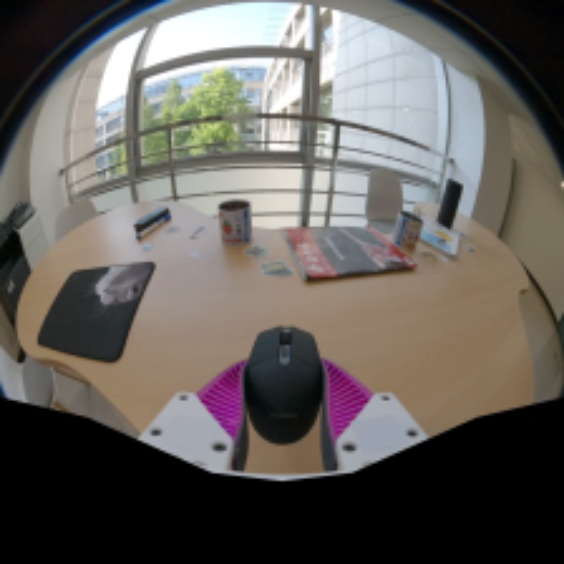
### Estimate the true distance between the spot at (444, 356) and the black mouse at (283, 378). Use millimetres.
Around 301 mm

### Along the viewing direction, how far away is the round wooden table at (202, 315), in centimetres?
Around 31 cm

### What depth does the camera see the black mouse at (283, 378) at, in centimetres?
Around 11 cm

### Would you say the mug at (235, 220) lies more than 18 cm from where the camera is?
Yep

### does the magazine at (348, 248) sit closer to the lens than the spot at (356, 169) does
Yep

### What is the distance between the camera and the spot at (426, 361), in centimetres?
Around 26 cm

